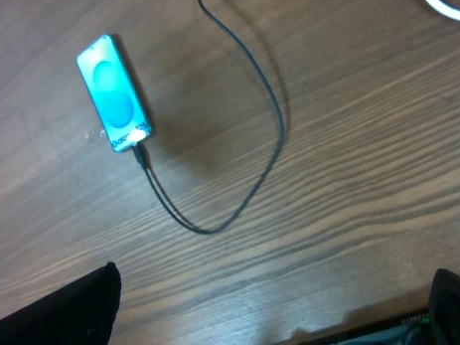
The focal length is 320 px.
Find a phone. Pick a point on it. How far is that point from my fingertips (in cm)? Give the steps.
Where the fingertips would meet: at (274, 283), depth: about 9.5 cm
Phone: at (117, 102), depth: about 42.2 cm
Ahead = object depth - fingertip depth = 42.2 - 9.5 = 32.7 cm
Right of the fingertips: about -20.7 cm
Down from the fingertips: about -11.7 cm
Straight-line distance = sqrt(ahead^2 + right^2 + down^2) = sqrt(32.7^2 + (-20.7)^2 + (-11.7)^2) = 40.4 cm
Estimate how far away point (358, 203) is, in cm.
34.9
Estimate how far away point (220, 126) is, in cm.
39.0
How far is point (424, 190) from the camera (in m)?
0.329
